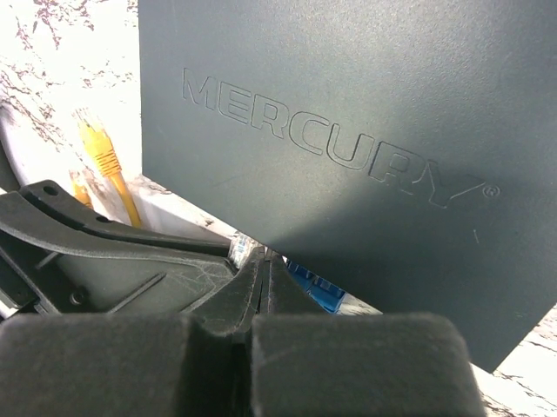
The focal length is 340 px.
closest to cam between point 23,152 and point 376,71? Point 376,71
Which lies at a shorter distance from the camera: point 191,183 or point 532,214? Point 532,214
what depth is point 275,73 at 105 mm
